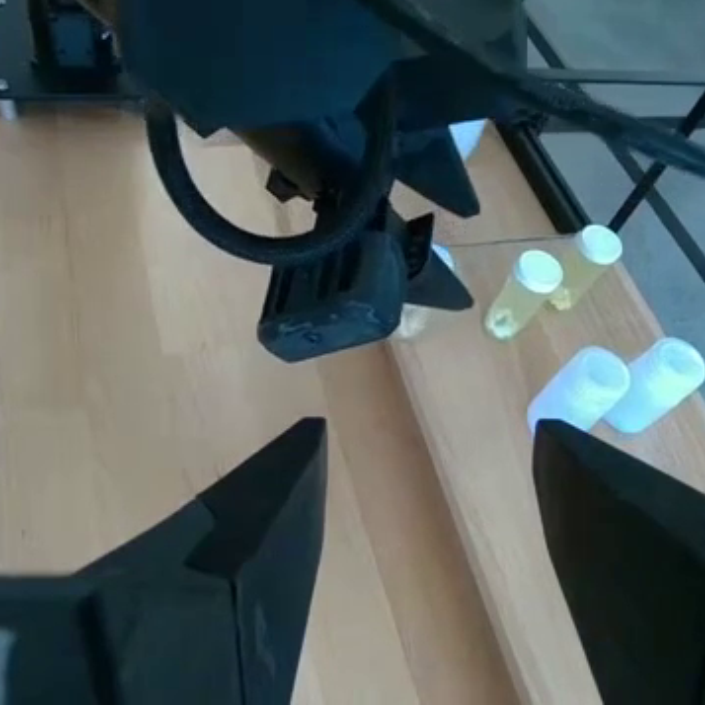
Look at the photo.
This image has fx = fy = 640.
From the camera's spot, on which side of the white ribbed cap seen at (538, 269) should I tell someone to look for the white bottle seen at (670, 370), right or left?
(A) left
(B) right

B

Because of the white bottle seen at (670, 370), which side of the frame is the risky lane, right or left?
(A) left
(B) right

B

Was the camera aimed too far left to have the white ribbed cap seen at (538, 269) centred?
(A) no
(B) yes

B

